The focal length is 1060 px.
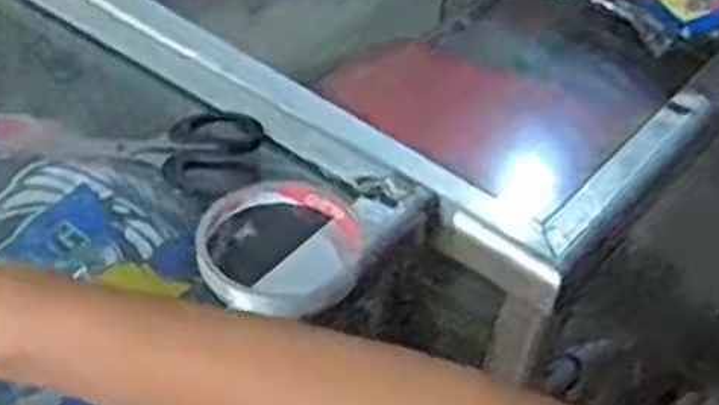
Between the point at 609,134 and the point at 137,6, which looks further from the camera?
the point at 609,134

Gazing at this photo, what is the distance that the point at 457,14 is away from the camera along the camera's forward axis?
844mm

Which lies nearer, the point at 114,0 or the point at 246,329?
the point at 246,329

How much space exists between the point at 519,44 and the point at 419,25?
0.309ft

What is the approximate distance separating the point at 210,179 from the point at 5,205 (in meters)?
0.148

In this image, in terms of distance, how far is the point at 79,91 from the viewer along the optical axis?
68.1cm

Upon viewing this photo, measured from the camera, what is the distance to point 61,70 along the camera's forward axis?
0.685 meters

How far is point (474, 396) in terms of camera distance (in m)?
0.377

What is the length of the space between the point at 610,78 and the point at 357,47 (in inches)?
9.41

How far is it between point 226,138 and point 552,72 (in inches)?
13.09

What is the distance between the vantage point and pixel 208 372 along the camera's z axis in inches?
14.31

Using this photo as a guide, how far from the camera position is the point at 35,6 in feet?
2.212

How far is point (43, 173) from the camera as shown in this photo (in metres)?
0.639

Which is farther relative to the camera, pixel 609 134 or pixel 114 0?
pixel 609 134

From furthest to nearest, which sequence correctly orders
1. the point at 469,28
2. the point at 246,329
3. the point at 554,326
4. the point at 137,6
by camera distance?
the point at 469,28 → the point at 137,6 → the point at 554,326 → the point at 246,329

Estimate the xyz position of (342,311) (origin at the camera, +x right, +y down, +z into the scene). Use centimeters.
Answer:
(-1.0, 6.1, 60.4)

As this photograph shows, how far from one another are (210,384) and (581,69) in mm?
529

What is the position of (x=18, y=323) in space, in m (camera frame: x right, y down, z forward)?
(-0.113, 0.040, 0.349)

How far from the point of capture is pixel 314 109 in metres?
0.631

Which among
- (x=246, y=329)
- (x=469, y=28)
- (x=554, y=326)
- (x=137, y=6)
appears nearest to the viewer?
(x=246, y=329)

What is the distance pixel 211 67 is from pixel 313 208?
15.4 centimetres

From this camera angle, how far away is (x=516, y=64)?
0.850 m

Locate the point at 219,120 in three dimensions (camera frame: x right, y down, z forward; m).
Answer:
(-0.080, -0.047, 0.597)
